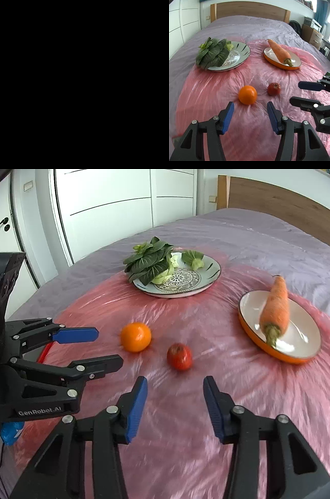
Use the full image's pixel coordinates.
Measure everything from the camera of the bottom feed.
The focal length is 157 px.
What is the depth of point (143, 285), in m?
0.294
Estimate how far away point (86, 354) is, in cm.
19.5
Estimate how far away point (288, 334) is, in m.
0.209
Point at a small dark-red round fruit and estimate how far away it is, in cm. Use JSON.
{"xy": [179, 356], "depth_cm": 17.4}
